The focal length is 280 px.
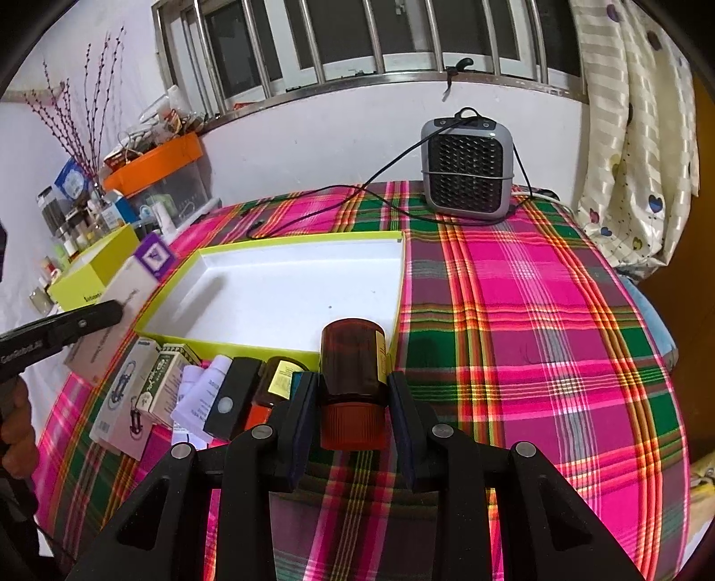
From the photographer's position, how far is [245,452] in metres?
0.067

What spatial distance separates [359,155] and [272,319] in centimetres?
53.1

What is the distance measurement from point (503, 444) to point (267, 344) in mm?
200

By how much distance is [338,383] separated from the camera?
10.8cm

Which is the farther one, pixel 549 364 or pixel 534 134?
pixel 534 134

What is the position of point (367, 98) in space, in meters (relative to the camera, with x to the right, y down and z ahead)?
(0.027, -0.484, 0.505)

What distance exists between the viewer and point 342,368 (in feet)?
0.368

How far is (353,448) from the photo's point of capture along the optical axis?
10.4 centimetres

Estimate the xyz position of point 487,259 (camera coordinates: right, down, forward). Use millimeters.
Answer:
(141, -51, 269)

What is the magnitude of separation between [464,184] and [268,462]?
0.346 metres

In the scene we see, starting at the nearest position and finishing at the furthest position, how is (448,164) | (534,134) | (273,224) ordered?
(448,164) < (273,224) < (534,134)

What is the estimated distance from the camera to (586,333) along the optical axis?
0.177 m

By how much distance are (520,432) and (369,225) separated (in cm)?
30.3

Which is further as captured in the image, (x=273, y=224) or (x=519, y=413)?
(x=273, y=224)

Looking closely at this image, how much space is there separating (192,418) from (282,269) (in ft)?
0.650

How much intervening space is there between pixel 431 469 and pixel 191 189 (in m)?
0.801

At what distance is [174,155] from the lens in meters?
0.475

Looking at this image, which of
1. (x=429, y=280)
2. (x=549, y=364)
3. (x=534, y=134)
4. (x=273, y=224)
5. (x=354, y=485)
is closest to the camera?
(x=354, y=485)

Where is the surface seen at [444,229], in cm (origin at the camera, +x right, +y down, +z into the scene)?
(11.2, -9.9, 32.7)

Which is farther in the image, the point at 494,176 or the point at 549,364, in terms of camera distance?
the point at 494,176

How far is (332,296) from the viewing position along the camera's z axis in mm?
261

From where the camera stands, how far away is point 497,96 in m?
0.443

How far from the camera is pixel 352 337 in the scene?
12.0 centimetres
